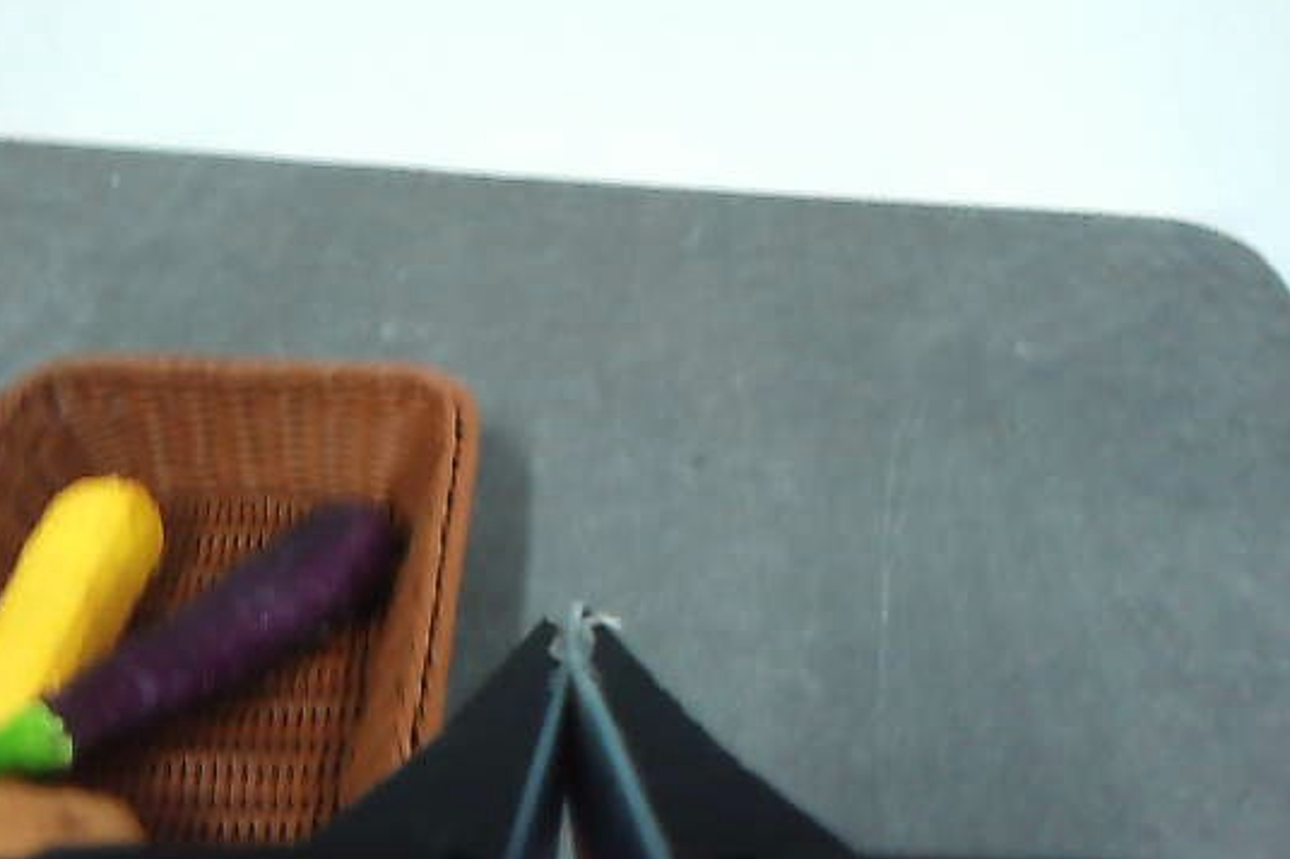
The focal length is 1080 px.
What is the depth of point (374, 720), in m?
0.37
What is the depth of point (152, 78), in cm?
71.8
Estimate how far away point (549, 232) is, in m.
0.70
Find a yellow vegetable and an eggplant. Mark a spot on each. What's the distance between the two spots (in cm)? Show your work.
Yellow vegetable: pixel (90, 557), depth: about 39.4 cm
Eggplant: pixel (326, 571), depth: about 40.2 cm
Gap in the image plane: about 8.3 cm
Depth gap = 40.2 - 39.4 = 0.8 cm
Distance = sqrt(gap in the image plane^2 + depth gap^2) = sqrt(8.3^2 + 0.8^2) = 8.3 cm
